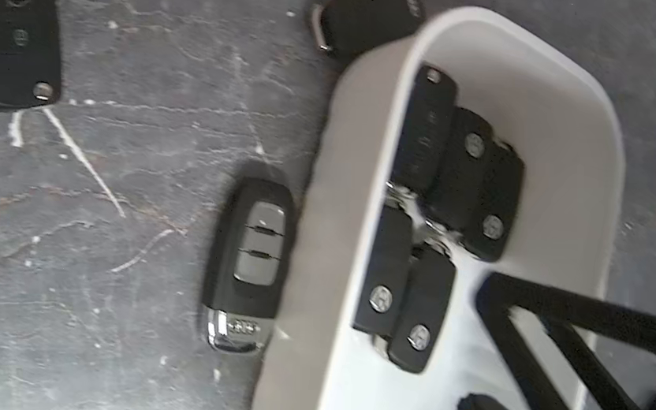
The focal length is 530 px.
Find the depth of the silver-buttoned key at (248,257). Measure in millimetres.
255 millimetres
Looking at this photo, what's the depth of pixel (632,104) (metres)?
0.464 metres
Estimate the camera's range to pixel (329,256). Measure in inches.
9.7 inches
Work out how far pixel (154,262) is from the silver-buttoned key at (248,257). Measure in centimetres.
4.5 centimetres
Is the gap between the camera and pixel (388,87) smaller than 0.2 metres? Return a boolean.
false
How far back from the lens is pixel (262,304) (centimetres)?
26.3 centimetres
